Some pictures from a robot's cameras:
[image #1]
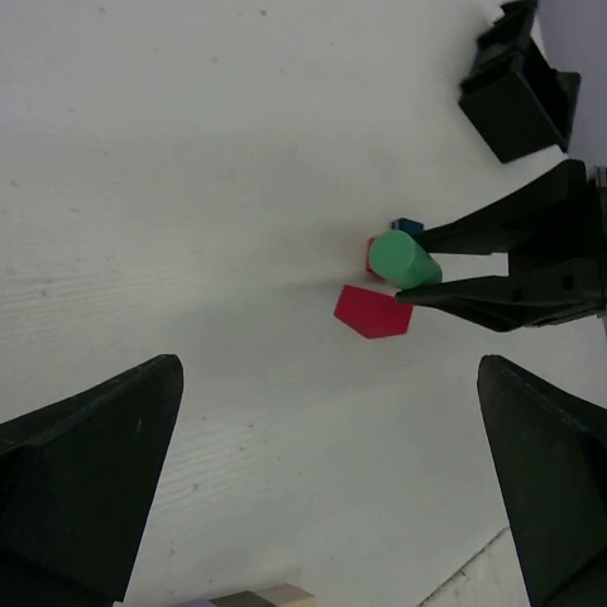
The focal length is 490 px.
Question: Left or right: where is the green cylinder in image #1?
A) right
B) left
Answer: A)

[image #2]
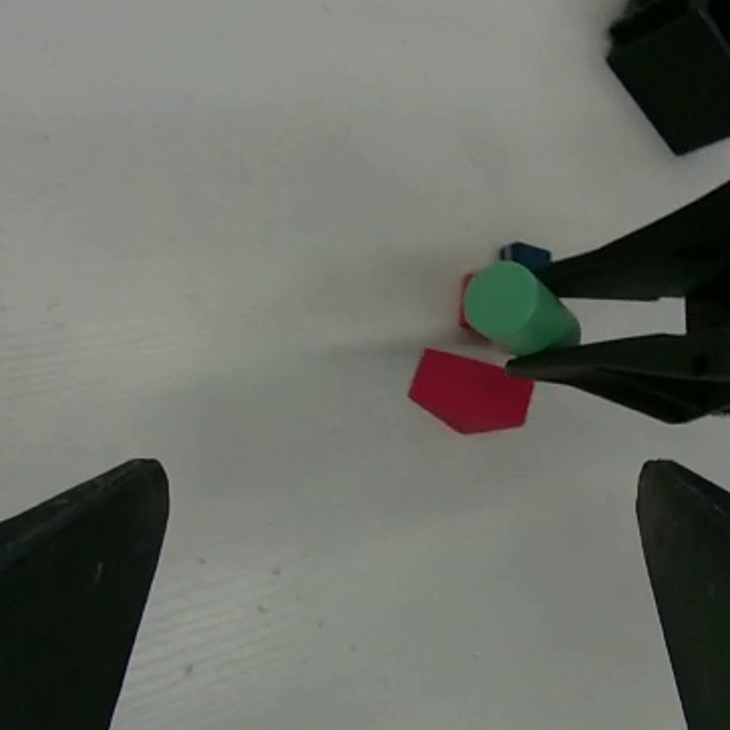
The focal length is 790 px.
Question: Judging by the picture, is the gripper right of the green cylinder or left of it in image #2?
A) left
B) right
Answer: A)

